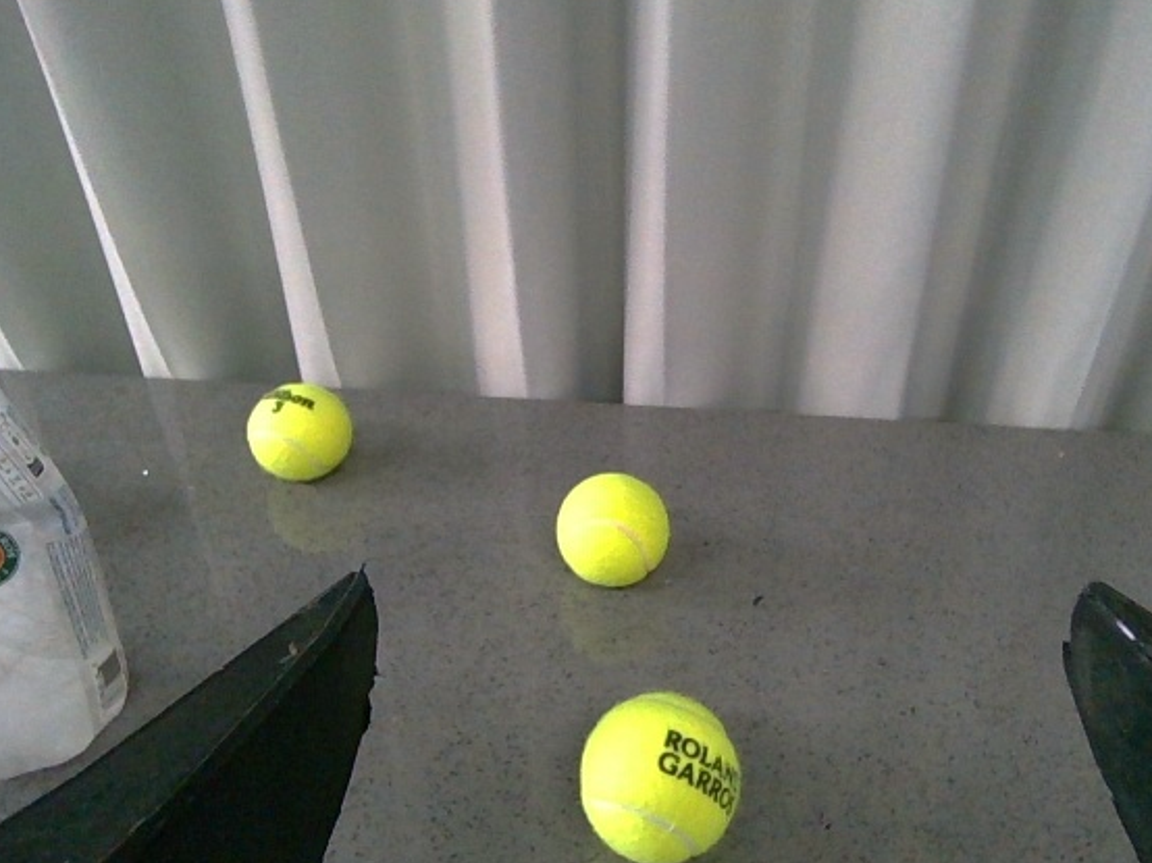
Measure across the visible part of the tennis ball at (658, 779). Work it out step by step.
Actual span: about 6.5 cm
Edge pixels: (581, 779), (739, 779)
Apparent span = 739 - 581 = 158 px
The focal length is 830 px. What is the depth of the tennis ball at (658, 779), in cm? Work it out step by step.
Distance from the camera = focal length * actual span / apparent span = 830 * 6.5 / 158 = 34.1 cm
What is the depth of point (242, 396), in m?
0.70
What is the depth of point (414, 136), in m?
0.63
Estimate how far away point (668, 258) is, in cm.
62.3
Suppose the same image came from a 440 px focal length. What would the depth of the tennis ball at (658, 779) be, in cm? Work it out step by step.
Distance from the camera = focal length * actual span / apparent span = 440 * 6.5 / 158 = 18.1 cm
